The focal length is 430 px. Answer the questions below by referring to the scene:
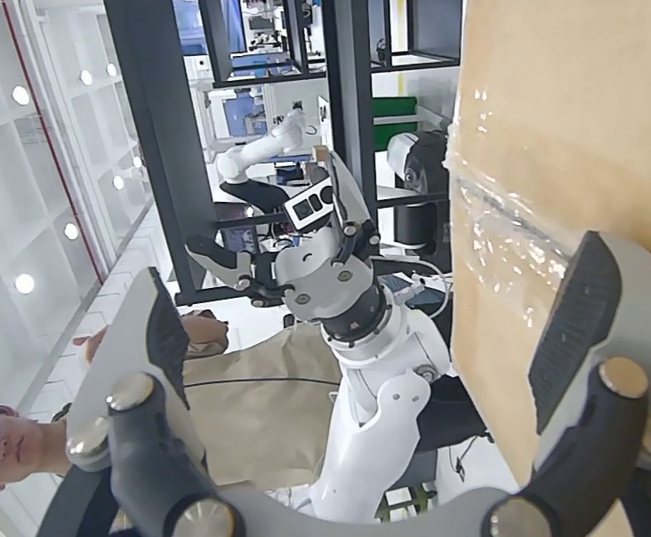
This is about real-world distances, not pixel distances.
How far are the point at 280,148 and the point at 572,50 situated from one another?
169.5 centimetres

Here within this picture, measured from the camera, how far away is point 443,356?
0.42 metres

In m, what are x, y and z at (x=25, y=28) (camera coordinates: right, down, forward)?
(-2.822, -2.206, 4.024)

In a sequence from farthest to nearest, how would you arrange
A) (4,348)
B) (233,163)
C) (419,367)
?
1. (4,348)
2. (233,163)
3. (419,367)

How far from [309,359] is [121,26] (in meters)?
0.67

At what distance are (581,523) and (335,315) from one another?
29.8 cm

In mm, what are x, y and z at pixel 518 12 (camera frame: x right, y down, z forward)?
(59, -78, 118)

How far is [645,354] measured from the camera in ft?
0.23

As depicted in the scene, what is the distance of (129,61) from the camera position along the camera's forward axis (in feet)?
1.97

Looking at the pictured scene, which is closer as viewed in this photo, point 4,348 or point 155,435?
point 155,435

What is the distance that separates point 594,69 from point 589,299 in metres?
0.06

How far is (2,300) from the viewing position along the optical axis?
430.1 centimetres

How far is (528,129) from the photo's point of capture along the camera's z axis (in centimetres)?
12.7

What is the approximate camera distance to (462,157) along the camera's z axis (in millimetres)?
179

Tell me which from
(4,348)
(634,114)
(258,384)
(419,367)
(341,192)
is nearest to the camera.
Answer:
(634,114)

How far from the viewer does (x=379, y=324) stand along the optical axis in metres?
0.38

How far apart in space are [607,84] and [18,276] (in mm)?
5289

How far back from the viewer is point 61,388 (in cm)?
442.2

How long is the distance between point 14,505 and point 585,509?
15.557 feet

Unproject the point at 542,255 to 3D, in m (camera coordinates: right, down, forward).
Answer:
(0.069, -0.002, 0.132)

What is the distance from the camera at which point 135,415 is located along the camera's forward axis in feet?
0.27

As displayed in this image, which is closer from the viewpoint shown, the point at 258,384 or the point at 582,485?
the point at 582,485

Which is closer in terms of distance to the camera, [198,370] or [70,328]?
[198,370]
